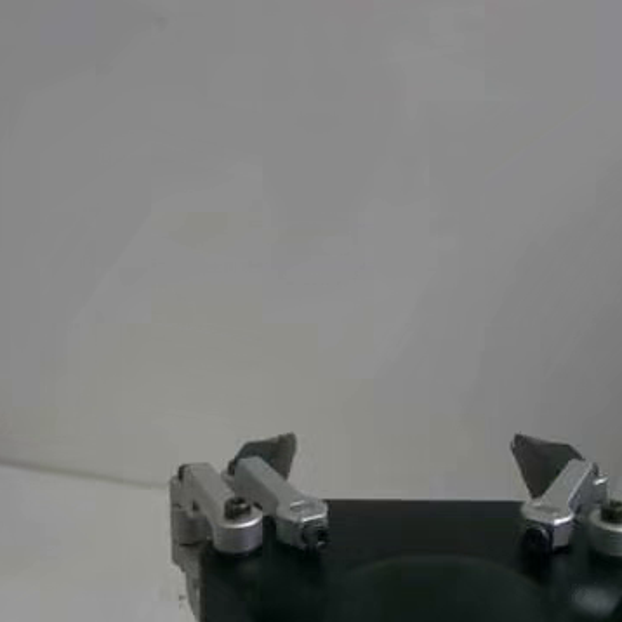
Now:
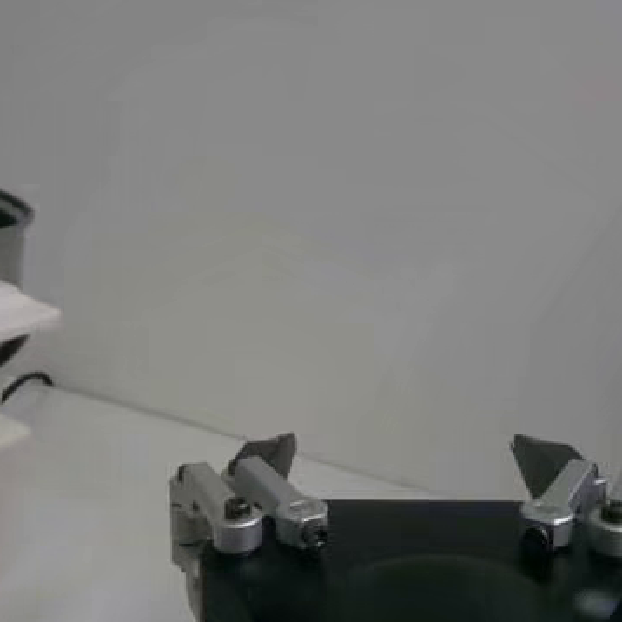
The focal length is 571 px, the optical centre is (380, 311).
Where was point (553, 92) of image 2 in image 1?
[431, 161]
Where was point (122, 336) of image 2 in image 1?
[49, 405]
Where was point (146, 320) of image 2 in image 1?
[72, 388]
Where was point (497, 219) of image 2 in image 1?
[394, 273]
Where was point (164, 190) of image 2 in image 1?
[81, 264]
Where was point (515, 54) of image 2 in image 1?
[395, 129]
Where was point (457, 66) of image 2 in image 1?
[346, 141]
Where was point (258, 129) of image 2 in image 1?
[168, 203]
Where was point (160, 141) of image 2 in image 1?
[74, 219]
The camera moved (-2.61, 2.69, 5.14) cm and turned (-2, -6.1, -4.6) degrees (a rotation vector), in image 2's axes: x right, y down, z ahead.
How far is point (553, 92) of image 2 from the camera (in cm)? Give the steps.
Same point in image 1: (431, 161)
Lens distortion: small
Without the rotation = (431, 161) rotated by (2, 6.1, 4.6) degrees = (507, 144)
Shift in y = 144 - 92 = 52 px
Pixels from centre = 144 - 311 = -167 px
Depth = (focal length * move down - pixels from centre * move ahead) / shift = (571 * 2.69 - (-167) * 5.14) / 52 = (1535.99 - (-858.38)) / 52 = 2394.37 / 52 = 46.0 cm
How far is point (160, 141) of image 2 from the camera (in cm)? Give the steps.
Same point in image 1: (74, 219)
Lens distortion: small
Without the rotation = (74, 219) rotated by (2, 6.1, 4.6) degrees = (155, 182)
Shift in y = 182 - 141 = 41 px
Pixels from centre = 182 - 311 = -129 px
Depth = (focal length * move down - pixels from centre * move ahead) / shift = (571 * 2.69 - (-129) * 5.14) / 41 = (1535.99 - (-663.06)) / 41 = 2199.05 / 41 = 53.6 cm
